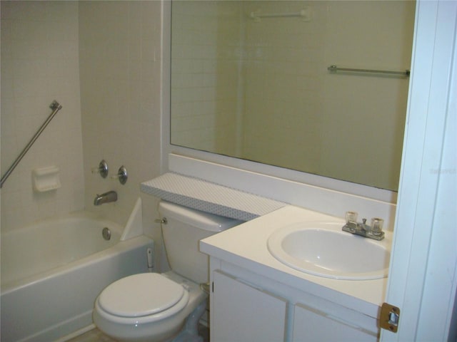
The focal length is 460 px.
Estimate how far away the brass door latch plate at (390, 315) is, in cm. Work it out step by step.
Opposite edges: (390, 304), (387, 330)
Real size ≈ 4.4 cm
Size in pixels = √((390 - 387)² + (330 - 304)²) = 26 px
Depth = focal length × real size / size in pixels = 460 × 4.4 / 26 = 77.8 cm
